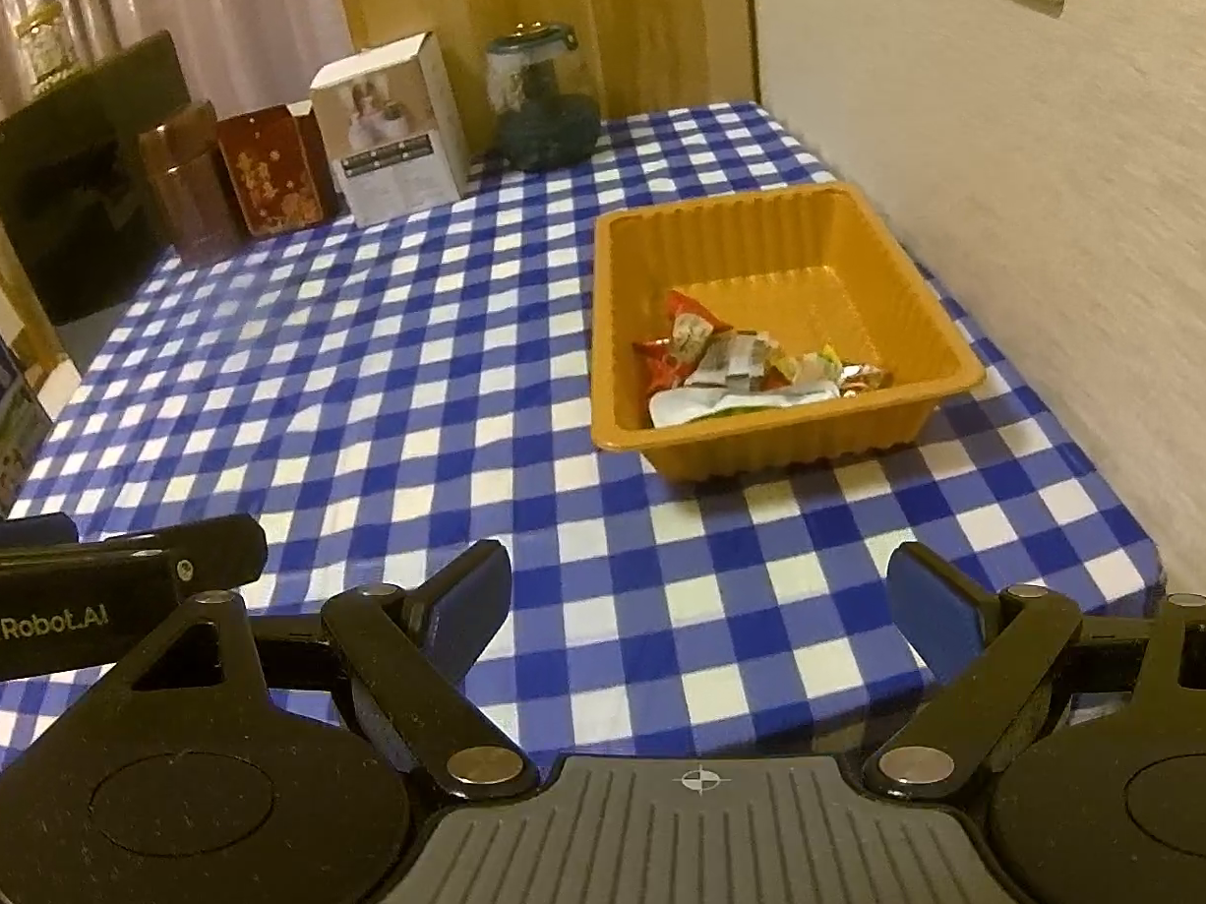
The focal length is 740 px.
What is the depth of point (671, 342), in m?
0.48
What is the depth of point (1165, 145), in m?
0.29
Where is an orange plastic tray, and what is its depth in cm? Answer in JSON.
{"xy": [802, 267], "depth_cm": 59.7}
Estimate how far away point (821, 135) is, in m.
0.75
